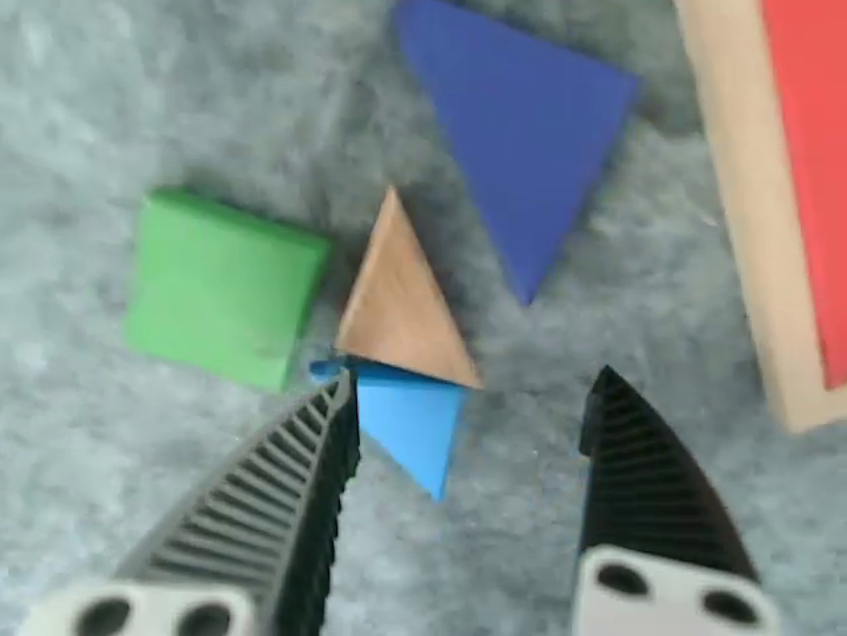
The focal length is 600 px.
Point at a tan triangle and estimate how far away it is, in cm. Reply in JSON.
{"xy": [402, 298], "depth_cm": 11.1}
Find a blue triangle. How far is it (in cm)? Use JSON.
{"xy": [404, 414], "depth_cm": 12.2}
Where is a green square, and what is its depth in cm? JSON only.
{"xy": [217, 289], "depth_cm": 10.9}
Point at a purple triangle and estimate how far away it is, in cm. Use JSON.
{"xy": [523, 119], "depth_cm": 9.5}
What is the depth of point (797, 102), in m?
0.100
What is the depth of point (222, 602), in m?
0.068
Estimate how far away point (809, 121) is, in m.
0.102
